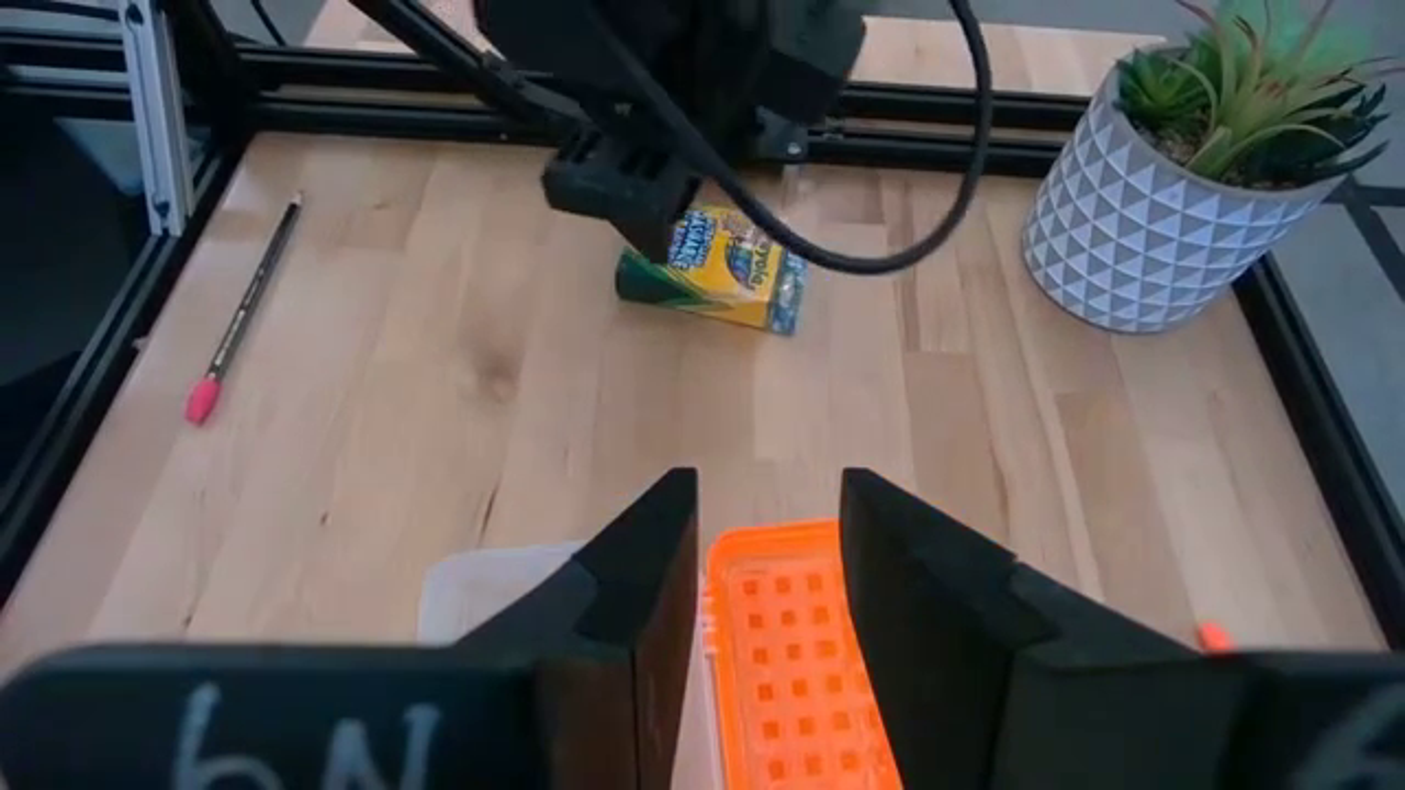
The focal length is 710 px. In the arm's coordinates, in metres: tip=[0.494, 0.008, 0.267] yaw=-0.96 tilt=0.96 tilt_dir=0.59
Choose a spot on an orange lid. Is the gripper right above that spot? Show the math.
Orange lid: at (795, 657)
Spot straight below the gripper: (706, 753)
Offset right in the picture ~ 0.043 m
Offset up in the picture ~ 0.043 m
Picture right, in the arm's axes = (cos(yaw), sin(yaw)) = (cos(-0.96), sin(-0.96)) = (0.574, -0.819)
Picture up, in the arm's axes = (-sin(yaw), cos(yaw)) = (0.819, 0.574)
Move = offset right * picture right + offset up * picture up = 0.043 * (0.574, -0.819) + 0.043 * (0.819, 0.574) = (0.060, -0.011) m
Goal = tip + move = (0.494, 0.008) + (0.060, -0.011) = (0.554, -0.003) m
Distance to move = sqrt(0.060**2 + (-0.011)**2) = 0.061 m
Lined up (within 0.02 m)? 0.061 >= 0.02, so no
